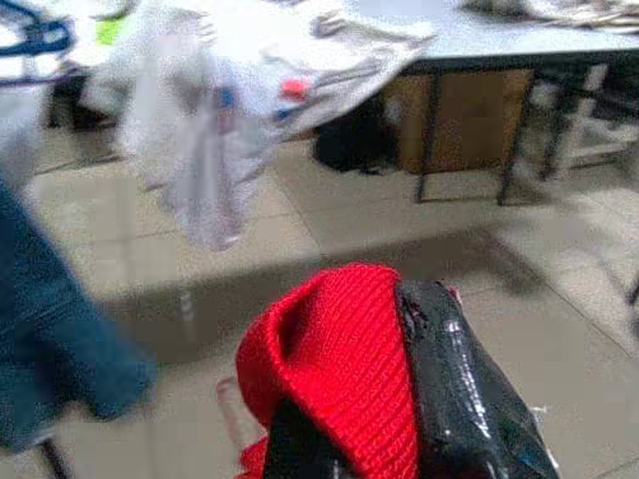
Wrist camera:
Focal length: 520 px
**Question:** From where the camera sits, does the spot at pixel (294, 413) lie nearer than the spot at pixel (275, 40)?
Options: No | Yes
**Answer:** Yes

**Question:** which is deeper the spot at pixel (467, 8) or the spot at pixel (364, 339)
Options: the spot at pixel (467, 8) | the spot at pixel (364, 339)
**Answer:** the spot at pixel (467, 8)

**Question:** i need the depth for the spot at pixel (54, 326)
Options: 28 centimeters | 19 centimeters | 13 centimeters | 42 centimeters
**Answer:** 42 centimeters

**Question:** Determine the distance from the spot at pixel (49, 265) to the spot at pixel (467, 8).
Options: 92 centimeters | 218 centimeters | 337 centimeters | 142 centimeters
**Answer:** 92 centimeters

